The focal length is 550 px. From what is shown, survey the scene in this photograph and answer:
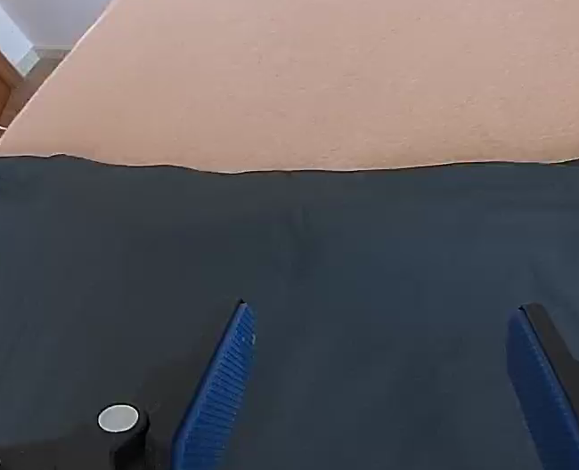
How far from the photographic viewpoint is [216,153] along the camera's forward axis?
34.1 centimetres

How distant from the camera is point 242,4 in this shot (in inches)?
17.44

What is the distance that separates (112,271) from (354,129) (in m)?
0.16

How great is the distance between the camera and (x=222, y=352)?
0.331 ft

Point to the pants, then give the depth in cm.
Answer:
(415, 324), 20.9 cm

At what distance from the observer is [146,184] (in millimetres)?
341

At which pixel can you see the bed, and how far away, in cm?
(460,39), 29.7 cm

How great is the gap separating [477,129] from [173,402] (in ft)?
0.71

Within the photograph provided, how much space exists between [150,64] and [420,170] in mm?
313

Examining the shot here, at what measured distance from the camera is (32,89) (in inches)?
63.20

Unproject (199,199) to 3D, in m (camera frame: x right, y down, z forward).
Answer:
(-0.051, -0.019, 0.307)

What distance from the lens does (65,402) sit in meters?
0.28

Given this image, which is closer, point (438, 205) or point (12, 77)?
point (438, 205)

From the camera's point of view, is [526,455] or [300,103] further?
[300,103]

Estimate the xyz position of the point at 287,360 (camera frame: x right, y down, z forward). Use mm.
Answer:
(-2, 54, 232)

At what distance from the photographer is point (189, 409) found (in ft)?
0.28

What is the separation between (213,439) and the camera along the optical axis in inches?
3.65

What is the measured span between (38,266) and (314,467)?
0.25 meters

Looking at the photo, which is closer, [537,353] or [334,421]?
[537,353]
